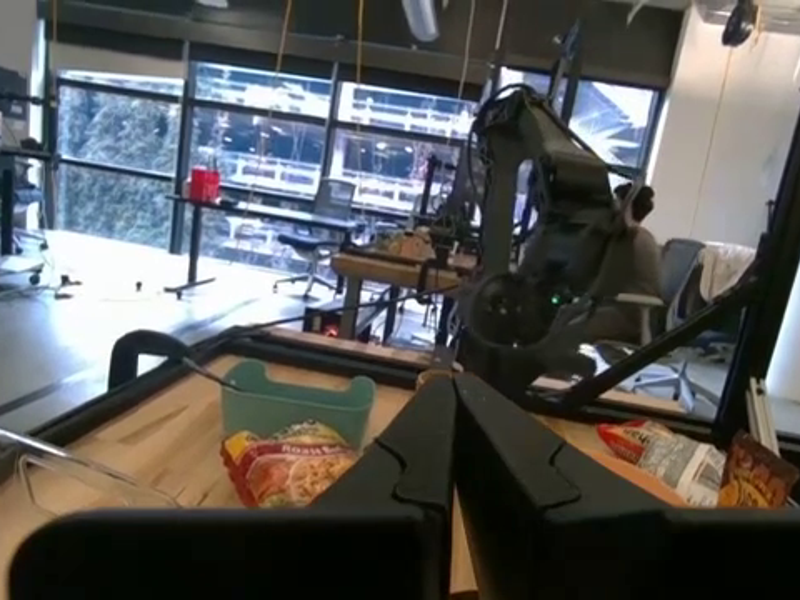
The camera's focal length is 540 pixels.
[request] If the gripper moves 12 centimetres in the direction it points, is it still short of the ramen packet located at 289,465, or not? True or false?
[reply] true
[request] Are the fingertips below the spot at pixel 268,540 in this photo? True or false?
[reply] false
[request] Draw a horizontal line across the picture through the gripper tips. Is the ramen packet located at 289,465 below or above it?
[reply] below
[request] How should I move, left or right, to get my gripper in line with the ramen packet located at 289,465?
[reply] left
